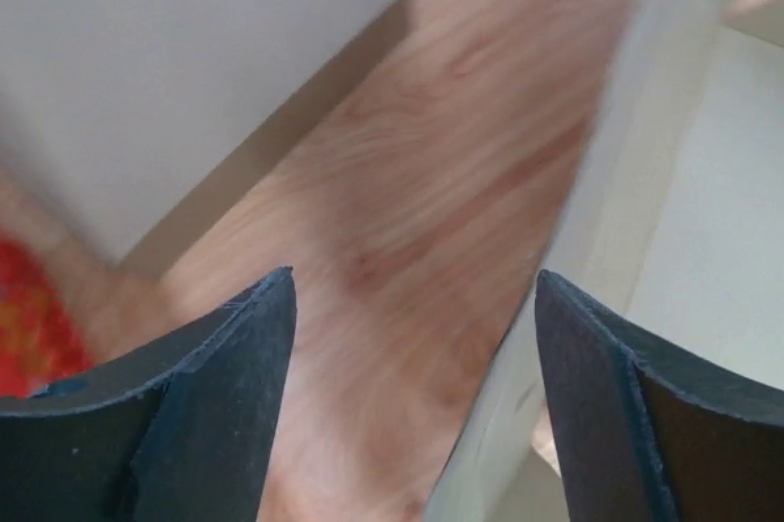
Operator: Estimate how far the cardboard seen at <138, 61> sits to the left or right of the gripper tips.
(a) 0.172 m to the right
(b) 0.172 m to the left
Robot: (b) 0.172 m to the left
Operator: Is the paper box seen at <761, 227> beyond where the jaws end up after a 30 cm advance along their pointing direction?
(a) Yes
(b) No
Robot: (b) No
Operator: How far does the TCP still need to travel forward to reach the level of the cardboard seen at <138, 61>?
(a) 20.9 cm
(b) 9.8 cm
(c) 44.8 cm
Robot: (a) 20.9 cm
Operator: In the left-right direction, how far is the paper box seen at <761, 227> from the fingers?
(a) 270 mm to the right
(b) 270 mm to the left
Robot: (a) 270 mm to the right
